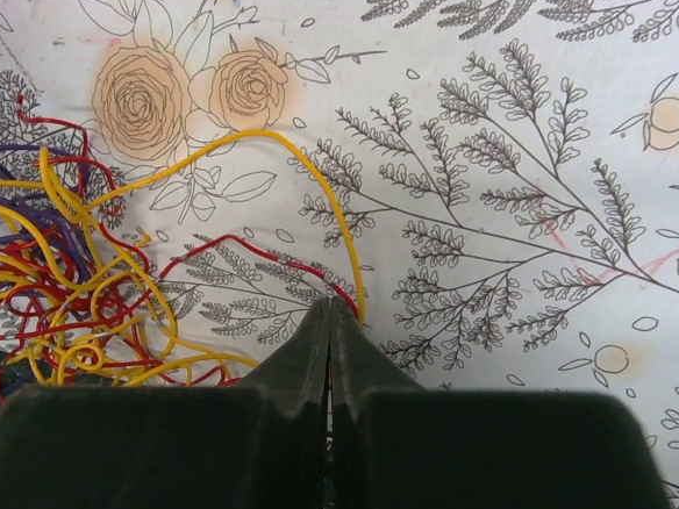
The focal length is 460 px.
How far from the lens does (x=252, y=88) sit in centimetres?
14.6

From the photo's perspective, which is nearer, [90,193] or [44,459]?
[44,459]

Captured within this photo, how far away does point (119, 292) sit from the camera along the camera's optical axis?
0.174 meters

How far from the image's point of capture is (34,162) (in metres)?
0.173

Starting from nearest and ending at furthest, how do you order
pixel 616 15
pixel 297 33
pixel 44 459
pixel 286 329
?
pixel 44 459, pixel 616 15, pixel 297 33, pixel 286 329

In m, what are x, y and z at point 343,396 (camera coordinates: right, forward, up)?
(0.001, 0.073, -0.023)

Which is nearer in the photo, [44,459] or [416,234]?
[44,459]

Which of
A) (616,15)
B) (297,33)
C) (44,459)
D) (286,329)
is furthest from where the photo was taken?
(286,329)

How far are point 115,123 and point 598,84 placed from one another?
0.155m

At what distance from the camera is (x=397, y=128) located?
13.7cm

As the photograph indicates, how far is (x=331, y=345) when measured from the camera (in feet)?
0.339

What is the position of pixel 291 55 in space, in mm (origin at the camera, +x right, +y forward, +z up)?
(-15, 141, 62)

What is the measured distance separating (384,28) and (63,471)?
13.4cm

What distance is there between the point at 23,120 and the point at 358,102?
130 mm

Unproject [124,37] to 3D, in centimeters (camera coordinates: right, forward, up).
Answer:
(-7.4, 15.4, 7.4)

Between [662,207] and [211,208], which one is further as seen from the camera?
[211,208]

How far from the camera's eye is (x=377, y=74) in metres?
0.136

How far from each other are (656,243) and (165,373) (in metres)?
0.170

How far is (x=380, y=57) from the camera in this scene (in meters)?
0.135

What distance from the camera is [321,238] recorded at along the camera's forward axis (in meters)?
0.150

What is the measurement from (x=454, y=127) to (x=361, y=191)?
33 millimetres

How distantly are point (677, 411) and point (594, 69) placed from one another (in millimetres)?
101

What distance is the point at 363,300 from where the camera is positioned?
15.0 centimetres
